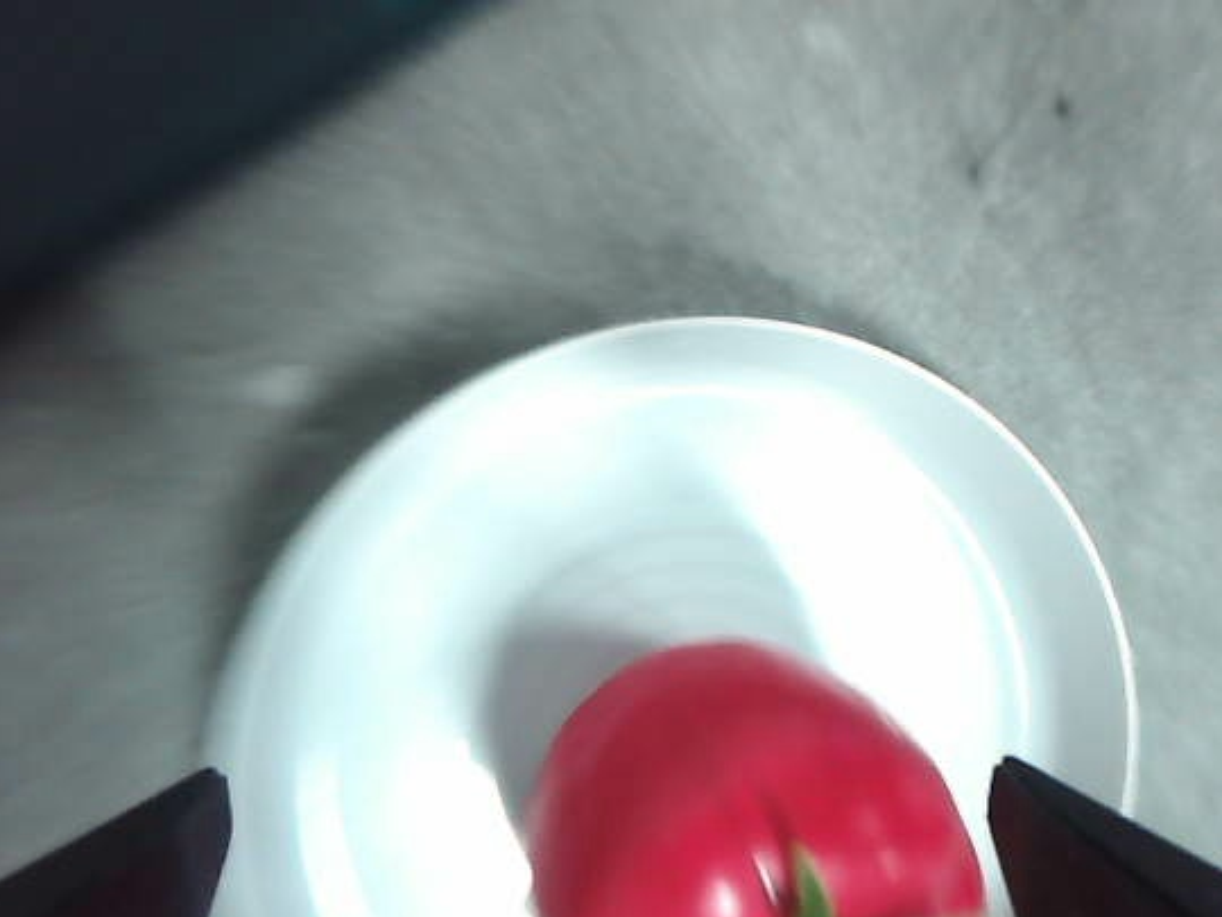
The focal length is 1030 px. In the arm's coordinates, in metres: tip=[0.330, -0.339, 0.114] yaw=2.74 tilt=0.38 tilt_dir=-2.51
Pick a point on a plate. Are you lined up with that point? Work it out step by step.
Plate: at (442, 453)
Going straight down, the gripper lands at: (535, 678)
Gap right in the image ~ -0.018 m
Gap up in the image ~ 0.045 m
Image right, in the arm's axes = (cos(yaw), sin(yaw)) = (cos(2.74), sin(2.74)) = (-0.920, 0.391)
Image up, in the arm's axes = (-sin(yaw), cos(yaw)) = (-0.391, -0.920)
Move = gap right * image right + gap up * image up = -0.018 * (-0.920, 0.391) + 0.045 * (-0.391, -0.920) = (-0.001, -0.048) m
New position = tip + move = (0.330, -0.339) + (-0.001, -0.048) = (0.329, -0.387) m
Distance to move = sqrt((-0.001)**2 + (-0.048)**2) = 0.048 m
Lined up (within 0.02 m)? 0.048 >= 0.02, so no
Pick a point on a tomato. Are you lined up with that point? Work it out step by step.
Tomato: at (756, 861)
Going straight down, the gripper lands at: (535, 678)
Gap right in the image ~ 0.023 m
Gap up in the image ~ -0.015 m
Image right, in the arm's axes = (cos(yaw), sin(yaw)) = (cos(2.74), sin(2.74)) = (-0.920, 0.391)
Image up, in the arm's axes = (-sin(yaw), cos(yaw)) = (-0.391, -0.920)
Move = gap right * image right + gap up * image up = 0.023 * (-0.920, 0.391) + (-0.015) * (-0.391, -0.920) = (-0.015, 0.023) m
New position = tip + move = (0.330, -0.339) + (-0.015, 0.023) = (0.315, -0.316) m
Distance to move = sqrt((-0.015)**2 + 0.023**2) = 0.027 m
Lined up (within 0.02 m)? 0.027 >= 0.02, so no
